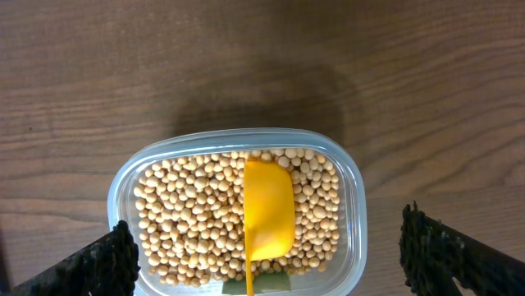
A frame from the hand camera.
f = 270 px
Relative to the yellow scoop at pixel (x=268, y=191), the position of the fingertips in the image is lower.
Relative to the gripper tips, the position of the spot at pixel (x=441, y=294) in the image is lower.
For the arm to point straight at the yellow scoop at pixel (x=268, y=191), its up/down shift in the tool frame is 1 inch down.
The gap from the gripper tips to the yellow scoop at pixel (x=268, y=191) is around 3 inches.
